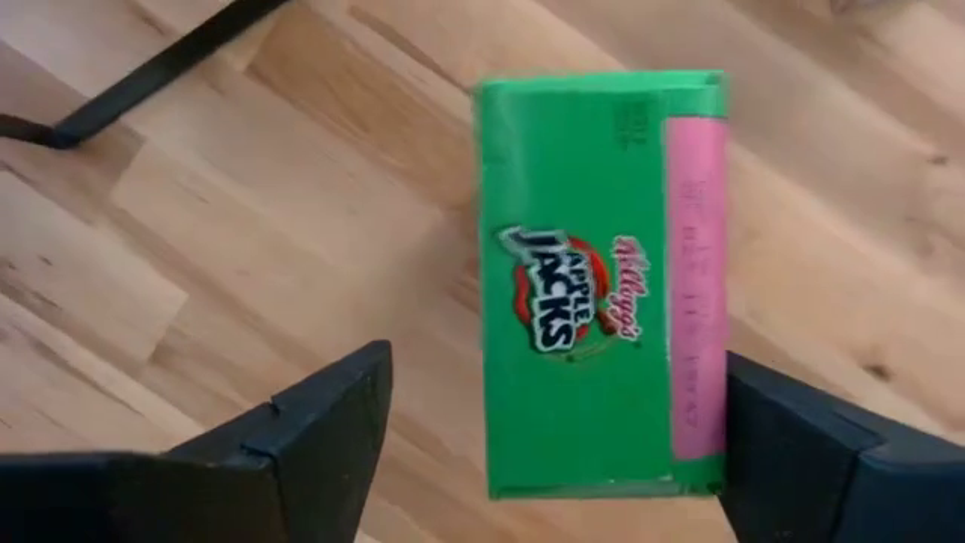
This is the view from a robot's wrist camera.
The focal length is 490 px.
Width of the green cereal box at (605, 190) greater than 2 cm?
yes

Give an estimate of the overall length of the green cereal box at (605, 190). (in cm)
6.9 cm

